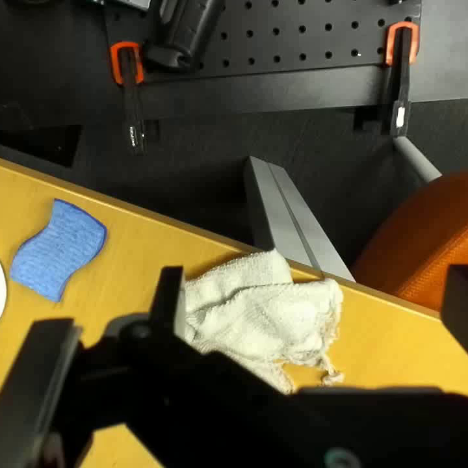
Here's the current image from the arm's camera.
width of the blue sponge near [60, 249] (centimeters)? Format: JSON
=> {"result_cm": 6.1}
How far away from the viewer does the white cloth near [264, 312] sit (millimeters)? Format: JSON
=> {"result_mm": 540}
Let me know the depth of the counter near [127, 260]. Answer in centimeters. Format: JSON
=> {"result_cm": 55.4}
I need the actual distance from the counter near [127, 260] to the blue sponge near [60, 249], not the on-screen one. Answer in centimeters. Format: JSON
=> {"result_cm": 7.5}
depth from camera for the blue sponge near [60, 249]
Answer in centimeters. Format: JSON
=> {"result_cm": 53.6}
